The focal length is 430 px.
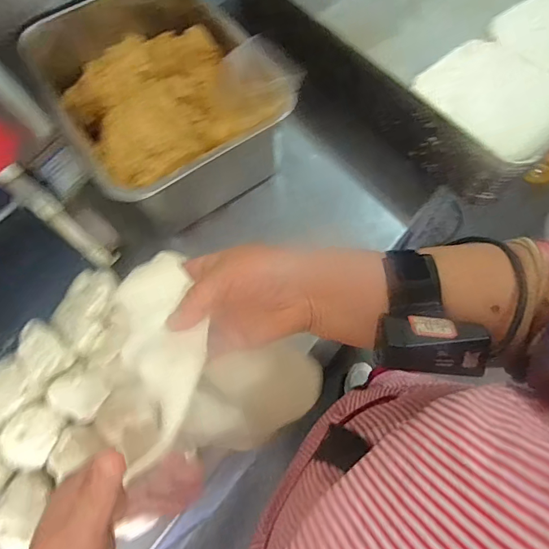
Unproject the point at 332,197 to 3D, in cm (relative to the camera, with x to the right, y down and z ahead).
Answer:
(9.3, -12.4, 65.7)

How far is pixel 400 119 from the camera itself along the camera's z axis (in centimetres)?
59.3

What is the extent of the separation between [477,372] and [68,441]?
16.97 inches

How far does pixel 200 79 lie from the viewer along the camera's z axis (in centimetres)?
59.8

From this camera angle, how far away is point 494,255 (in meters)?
0.300

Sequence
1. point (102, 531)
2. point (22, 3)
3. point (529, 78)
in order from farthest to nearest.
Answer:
point (22, 3) → point (529, 78) → point (102, 531)

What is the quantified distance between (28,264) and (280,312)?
1.687 feet

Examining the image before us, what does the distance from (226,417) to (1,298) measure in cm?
45.1

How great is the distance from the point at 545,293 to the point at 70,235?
19.36 inches

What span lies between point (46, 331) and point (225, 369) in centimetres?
27.0

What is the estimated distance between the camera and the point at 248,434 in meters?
0.383

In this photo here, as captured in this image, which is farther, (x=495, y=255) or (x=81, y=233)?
(x=81, y=233)

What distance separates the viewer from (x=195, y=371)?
0.282m

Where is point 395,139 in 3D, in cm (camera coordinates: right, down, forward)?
(18.7, -20.9, 63.0)

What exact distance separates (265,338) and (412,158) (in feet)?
1.459

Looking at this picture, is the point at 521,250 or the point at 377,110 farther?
the point at 377,110

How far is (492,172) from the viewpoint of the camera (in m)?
0.526

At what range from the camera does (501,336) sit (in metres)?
0.277

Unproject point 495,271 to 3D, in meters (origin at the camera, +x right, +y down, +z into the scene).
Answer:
(0.157, -0.003, 0.294)

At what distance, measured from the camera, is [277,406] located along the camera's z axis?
1.282 ft

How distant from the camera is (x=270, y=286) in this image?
29.3cm

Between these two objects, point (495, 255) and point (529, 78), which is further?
point (529, 78)

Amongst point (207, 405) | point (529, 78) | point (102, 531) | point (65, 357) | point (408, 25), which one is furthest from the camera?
point (408, 25)
